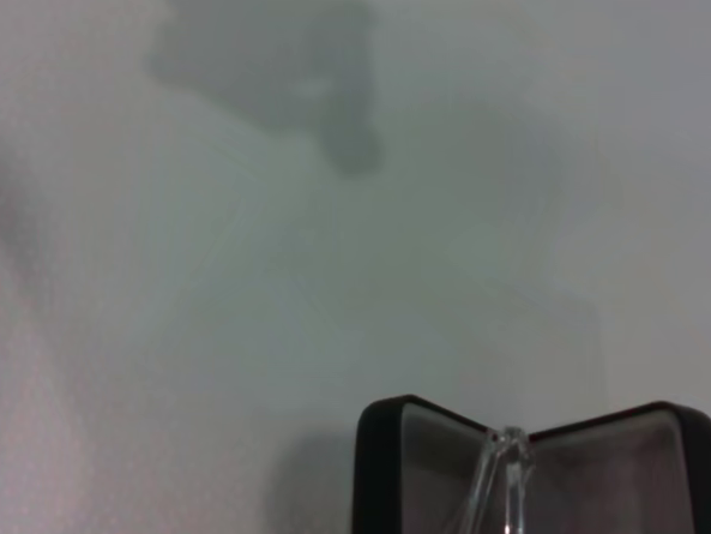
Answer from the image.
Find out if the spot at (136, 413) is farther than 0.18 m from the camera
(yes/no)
Yes
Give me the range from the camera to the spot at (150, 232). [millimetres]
Approximately 259 mm
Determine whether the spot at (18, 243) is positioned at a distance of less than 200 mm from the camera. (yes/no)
No
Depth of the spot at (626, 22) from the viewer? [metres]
Approximately 0.412 m
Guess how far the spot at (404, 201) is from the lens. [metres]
Approximately 0.308 m
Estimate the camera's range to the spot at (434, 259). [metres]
Approximately 0.303 m
